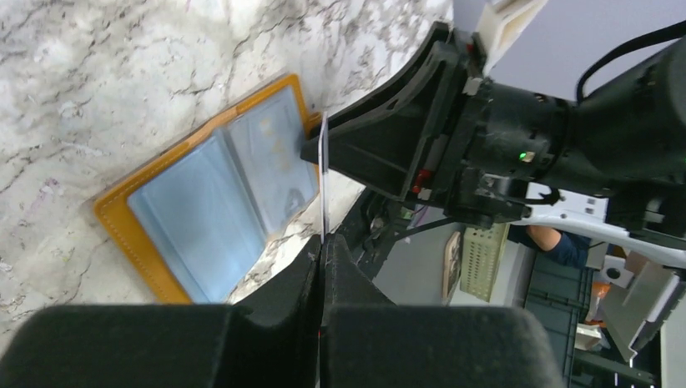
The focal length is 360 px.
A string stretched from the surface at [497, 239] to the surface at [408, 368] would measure 83 centimetres.
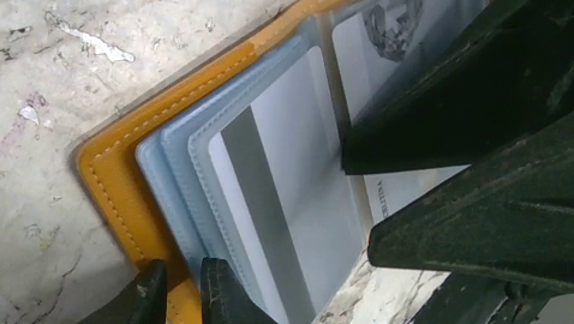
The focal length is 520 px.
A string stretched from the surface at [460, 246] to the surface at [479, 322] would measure 21 centimetres.
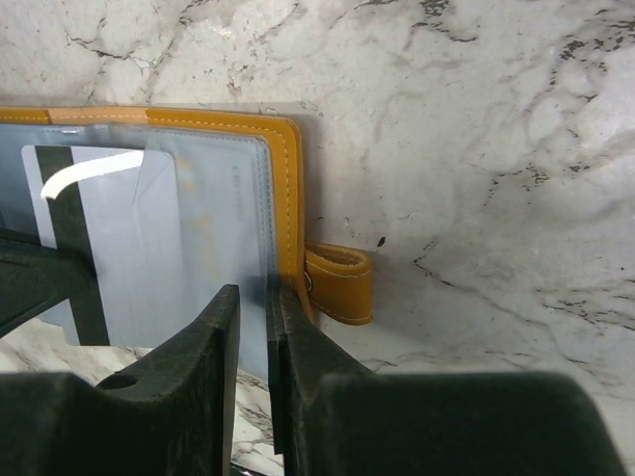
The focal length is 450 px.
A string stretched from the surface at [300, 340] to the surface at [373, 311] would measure 6 centimetres.
